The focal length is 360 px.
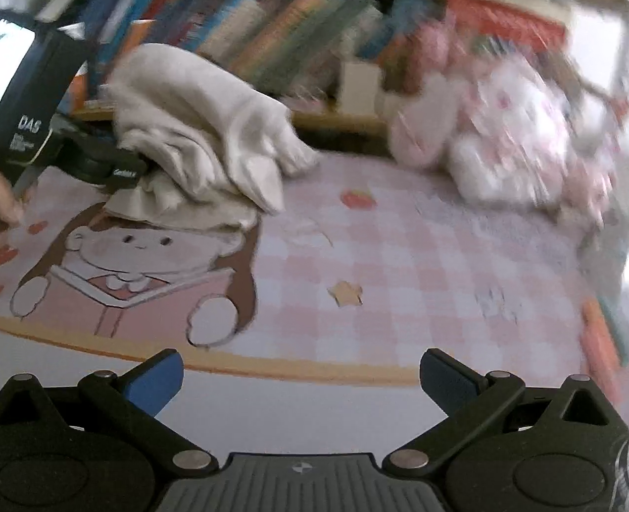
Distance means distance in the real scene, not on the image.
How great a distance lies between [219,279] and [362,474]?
227 mm

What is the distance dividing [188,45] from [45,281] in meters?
0.390

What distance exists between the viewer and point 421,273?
293mm

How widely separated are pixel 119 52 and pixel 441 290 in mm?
554

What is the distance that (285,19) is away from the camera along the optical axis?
434mm

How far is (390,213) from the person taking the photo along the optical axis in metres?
0.357

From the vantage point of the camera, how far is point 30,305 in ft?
0.720

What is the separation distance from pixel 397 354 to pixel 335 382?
0.047 m

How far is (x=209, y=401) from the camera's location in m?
0.187

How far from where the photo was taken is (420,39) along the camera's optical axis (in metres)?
0.419

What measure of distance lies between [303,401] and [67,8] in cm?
62.8

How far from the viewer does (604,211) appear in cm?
35.0

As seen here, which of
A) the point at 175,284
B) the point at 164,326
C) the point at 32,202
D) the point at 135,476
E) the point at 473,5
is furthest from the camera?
the point at 473,5

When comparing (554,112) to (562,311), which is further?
(554,112)

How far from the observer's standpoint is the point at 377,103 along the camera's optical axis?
1.488ft

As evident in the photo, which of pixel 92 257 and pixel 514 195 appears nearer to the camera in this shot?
pixel 92 257

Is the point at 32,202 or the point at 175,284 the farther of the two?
the point at 32,202

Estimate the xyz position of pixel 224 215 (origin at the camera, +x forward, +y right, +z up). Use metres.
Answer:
(0.316, -0.078, 0.036)

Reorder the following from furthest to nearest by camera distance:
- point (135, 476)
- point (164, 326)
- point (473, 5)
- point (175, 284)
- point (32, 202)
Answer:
1. point (473, 5)
2. point (32, 202)
3. point (175, 284)
4. point (164, 326)
5. point (135, 476)

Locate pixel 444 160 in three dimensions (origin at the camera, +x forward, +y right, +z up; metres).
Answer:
(0.411, 0.154, 0.113)

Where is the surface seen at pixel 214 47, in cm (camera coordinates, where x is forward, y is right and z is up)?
(46.3, -14.2, 30.4)

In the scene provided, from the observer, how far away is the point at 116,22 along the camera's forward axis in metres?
0.422

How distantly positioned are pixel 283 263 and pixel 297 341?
0.075 meters
